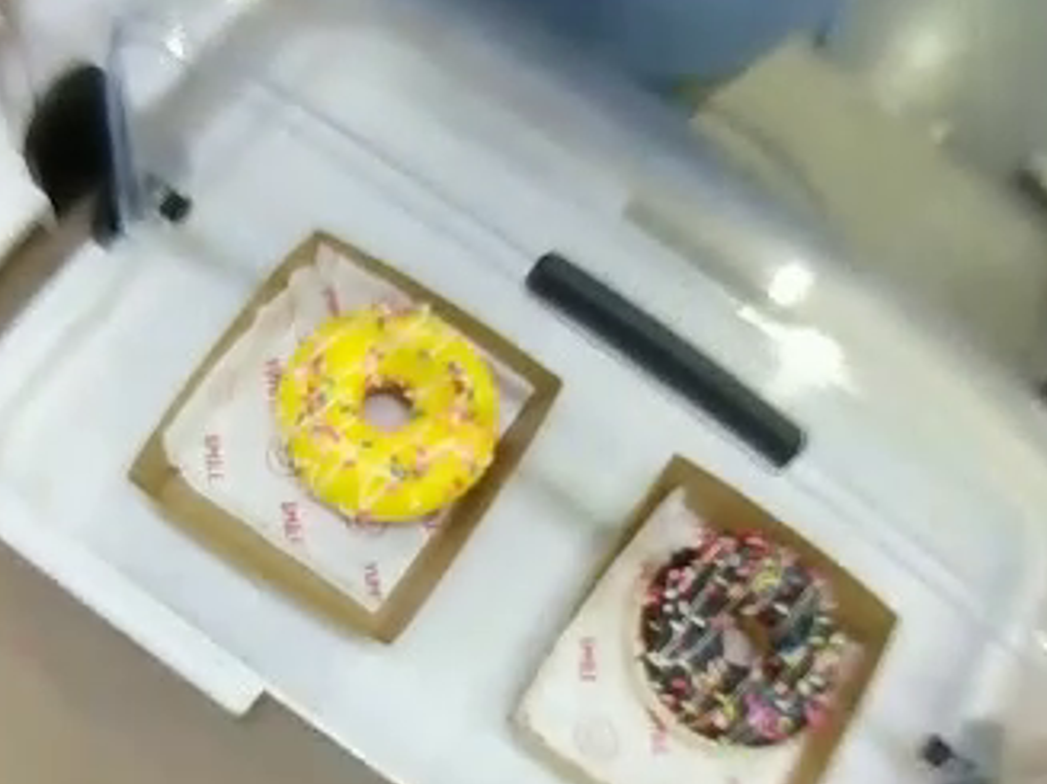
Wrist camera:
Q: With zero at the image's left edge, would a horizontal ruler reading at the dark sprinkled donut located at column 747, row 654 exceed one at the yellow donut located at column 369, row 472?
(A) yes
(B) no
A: A
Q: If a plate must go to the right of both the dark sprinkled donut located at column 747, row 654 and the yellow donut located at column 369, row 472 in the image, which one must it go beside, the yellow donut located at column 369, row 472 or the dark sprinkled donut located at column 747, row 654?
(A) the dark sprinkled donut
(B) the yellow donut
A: A
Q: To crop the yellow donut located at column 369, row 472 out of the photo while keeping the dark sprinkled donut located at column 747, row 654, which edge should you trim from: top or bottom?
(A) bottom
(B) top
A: B
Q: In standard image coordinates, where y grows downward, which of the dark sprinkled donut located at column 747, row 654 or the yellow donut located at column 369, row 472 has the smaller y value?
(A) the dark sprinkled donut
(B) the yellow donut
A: B
